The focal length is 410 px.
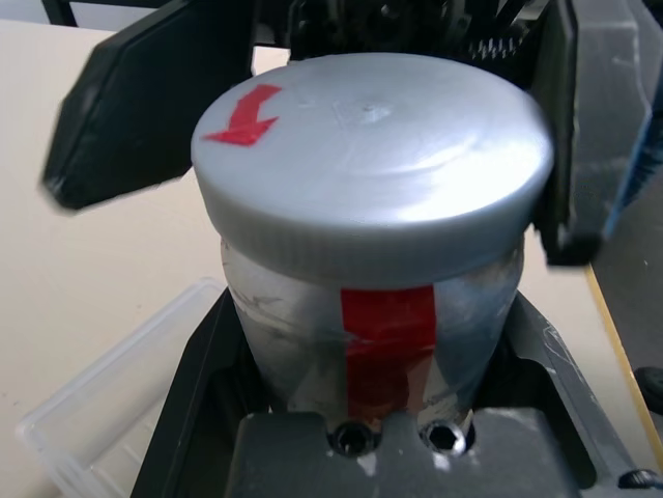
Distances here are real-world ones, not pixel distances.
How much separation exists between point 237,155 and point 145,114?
4.6 centimetres

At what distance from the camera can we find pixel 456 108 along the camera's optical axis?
0.224ft

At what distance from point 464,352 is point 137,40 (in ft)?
0.31

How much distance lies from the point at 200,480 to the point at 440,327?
4.8 centimetres

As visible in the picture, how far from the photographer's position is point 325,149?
6.2 cm

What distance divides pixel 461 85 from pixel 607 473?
67mm

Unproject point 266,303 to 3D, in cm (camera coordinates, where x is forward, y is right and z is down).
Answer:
(6.6, -1.1, 0.8)

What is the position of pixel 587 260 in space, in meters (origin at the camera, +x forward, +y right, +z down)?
(0.054, 0.034, 0.001)

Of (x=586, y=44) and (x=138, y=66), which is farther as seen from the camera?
(x=138, y=66)

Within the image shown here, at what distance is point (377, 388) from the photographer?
71 millimetres

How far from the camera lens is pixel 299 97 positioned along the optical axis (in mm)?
75

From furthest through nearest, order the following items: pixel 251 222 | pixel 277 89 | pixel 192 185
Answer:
pixel 192 185 > pixel 277 89 > pixel 251 222

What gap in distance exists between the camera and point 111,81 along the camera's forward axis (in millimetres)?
85

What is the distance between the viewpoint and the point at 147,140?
96mm

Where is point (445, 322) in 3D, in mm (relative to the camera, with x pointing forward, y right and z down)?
(64, 18, 11)

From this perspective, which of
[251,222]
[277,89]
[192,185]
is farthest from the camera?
[192,185]

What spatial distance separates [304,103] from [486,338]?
54 millimetres

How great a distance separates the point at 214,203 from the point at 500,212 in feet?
0.13

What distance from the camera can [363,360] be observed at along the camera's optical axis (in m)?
0.07

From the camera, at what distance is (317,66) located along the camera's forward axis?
3.30 inches

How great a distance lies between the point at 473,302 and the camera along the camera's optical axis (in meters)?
0.07

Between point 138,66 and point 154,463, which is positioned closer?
point 154,463
